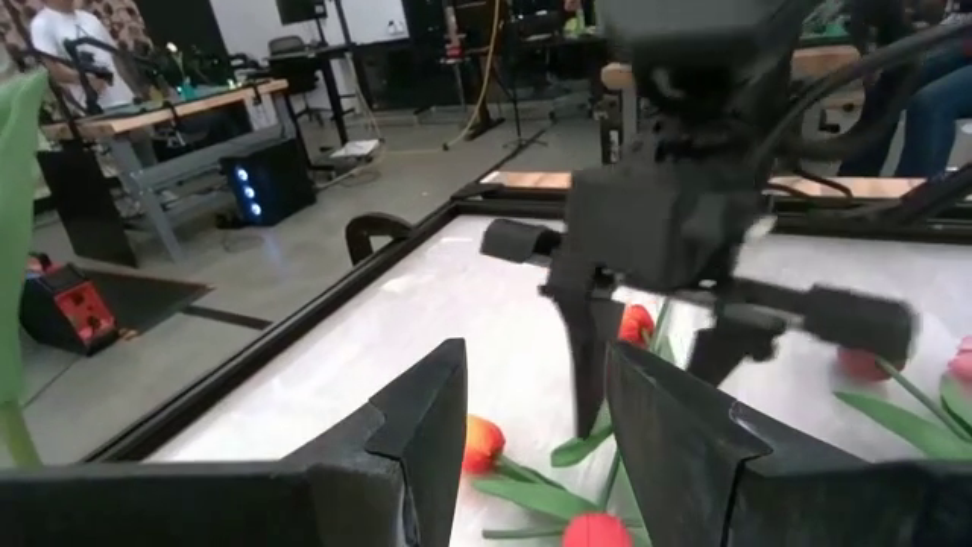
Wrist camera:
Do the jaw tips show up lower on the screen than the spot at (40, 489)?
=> no
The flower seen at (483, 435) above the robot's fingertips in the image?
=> no
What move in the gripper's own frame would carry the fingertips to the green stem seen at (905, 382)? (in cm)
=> 24.2 to the right, 10.5 down, 16.2 forward
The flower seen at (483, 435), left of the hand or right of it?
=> left
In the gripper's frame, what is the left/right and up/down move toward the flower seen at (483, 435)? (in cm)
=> 1.5 to the left, 13.4 down
